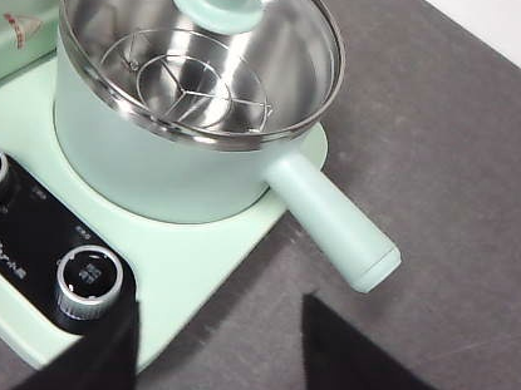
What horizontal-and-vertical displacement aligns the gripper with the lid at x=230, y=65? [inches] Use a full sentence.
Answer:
Depth aside, aligning with the lid at x=230, y=65 needs a move of 0.3 inches right and 0.3 inches up.
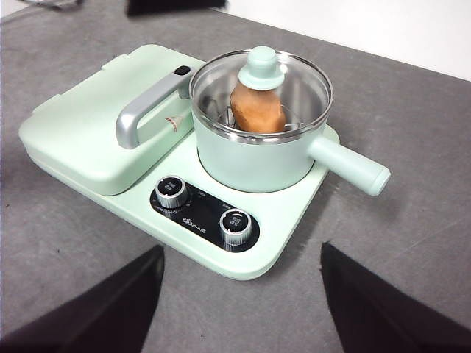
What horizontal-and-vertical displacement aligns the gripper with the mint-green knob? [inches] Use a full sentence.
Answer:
Depth aside, aligning with the mint-green knob needs a move of 0.8 inches right and 1.8 inches up.
